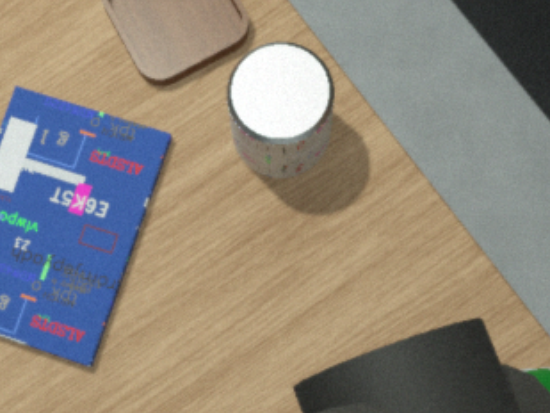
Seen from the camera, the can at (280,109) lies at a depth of 99 centimetres.
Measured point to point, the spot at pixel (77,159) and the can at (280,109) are 18 centimetres apart.
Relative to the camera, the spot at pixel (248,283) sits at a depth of 108 centimetres.
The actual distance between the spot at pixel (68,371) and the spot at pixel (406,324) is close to 25 centimetres.
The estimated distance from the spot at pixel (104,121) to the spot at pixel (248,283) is 16 centimetres.
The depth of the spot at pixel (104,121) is 109 centimetres.
